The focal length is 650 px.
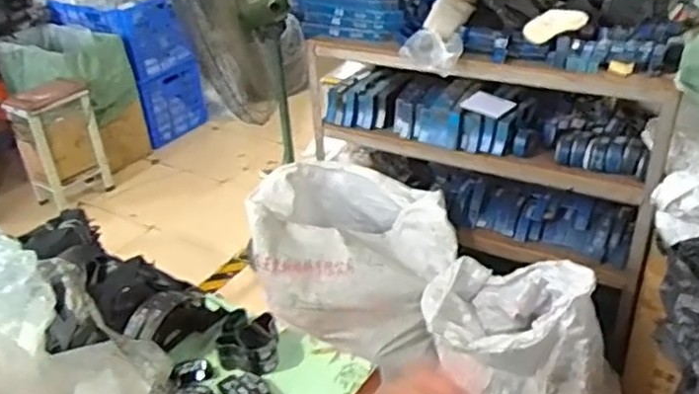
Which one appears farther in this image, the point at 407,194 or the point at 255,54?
the point at 255,54

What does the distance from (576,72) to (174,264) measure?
1.833 m

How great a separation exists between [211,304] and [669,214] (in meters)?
1.185

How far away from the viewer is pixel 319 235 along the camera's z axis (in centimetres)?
208.9

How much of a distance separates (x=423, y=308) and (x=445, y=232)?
0.270 m

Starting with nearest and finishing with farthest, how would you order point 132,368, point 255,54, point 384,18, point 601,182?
point 132,368 → point 601,182 → point 384,18 → point 255,54

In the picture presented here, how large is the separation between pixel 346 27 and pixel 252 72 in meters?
0.598

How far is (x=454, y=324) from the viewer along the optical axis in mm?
1891

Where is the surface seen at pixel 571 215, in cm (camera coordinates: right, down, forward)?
(68.7, 5.9, 202.4)

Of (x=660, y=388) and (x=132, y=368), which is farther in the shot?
(x=660, y=388)

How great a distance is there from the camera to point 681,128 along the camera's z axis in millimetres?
1721

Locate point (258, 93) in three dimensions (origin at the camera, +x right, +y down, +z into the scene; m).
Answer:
(-0.361, -0.407, 2.574)

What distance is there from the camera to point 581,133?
1.929 metres

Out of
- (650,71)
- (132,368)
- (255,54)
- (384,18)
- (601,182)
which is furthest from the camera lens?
(255,54)

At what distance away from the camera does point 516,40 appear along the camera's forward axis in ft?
5.826

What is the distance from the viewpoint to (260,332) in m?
1.217

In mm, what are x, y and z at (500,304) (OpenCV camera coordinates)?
(450, 323, 1945)

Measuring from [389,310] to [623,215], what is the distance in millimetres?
751

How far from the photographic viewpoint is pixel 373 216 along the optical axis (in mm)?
2240

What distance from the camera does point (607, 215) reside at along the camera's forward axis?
1964 millimetres

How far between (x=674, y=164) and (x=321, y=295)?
1.041 metres

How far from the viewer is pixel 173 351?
1.251 meters

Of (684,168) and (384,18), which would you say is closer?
(684,168)
